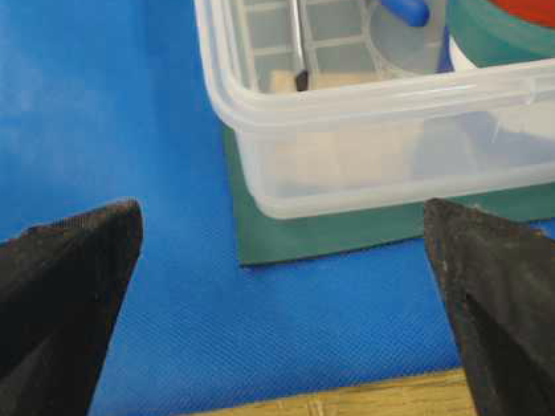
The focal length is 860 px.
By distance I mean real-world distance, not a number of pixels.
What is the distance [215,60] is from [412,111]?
0.188 ft

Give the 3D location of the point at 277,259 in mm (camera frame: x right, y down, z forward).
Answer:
(0, 17, 296)

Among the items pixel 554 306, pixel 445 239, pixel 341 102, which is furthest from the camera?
pixel 341 102

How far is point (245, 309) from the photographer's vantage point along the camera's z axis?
0.289 m

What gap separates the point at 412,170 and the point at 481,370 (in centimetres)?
15.9

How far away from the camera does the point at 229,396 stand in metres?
0.274

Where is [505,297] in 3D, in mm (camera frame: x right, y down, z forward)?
(30, 12, 114)

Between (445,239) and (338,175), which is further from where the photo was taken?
(338,175)

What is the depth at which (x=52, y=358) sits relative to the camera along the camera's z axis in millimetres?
128

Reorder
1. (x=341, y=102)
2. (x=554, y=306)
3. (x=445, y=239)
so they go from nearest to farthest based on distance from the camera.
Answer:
1. (x=554, y=306)
2. (x=445, y=239)
3. (x=341, y=102)

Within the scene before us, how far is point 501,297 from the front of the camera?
4.58 inches

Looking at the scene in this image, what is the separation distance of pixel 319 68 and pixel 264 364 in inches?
4.86

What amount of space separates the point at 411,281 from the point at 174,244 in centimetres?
8.3

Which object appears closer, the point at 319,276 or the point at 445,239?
the point at 445,239

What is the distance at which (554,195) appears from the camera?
303 millimetres

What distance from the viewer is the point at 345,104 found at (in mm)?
235

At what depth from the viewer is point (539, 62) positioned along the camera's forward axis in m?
0.238

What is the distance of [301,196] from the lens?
285 millimetres

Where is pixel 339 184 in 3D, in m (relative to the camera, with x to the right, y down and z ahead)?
(0.020, -0.008, 0.283)

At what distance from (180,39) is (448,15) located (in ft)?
0.366

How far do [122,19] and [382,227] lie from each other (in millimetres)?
145

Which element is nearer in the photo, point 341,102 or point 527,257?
point 527,257

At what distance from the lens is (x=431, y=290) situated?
28.8 cm
